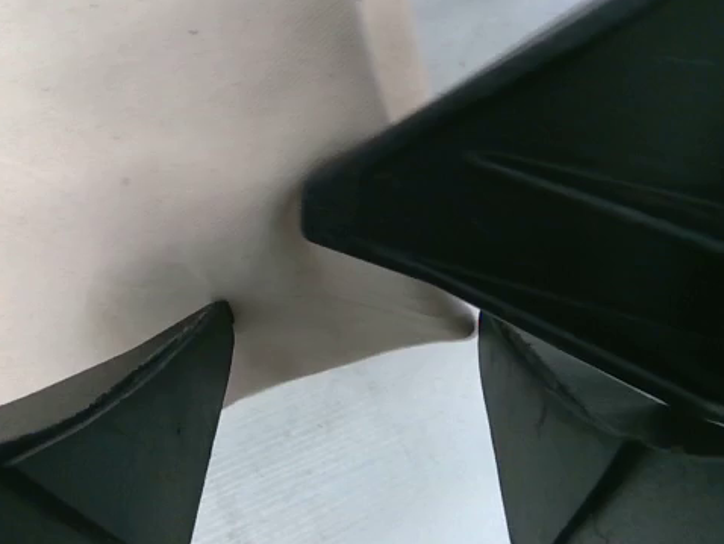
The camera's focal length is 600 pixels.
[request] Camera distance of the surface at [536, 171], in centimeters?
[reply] 9.1cm
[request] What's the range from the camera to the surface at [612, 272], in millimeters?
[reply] 93mm
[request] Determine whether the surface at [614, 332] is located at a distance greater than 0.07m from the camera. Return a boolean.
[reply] true
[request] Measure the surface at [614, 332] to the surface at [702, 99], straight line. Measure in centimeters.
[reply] 3.8cm
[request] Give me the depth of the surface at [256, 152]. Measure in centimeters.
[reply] 21.9cm
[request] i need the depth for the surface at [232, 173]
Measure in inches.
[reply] 8.5in
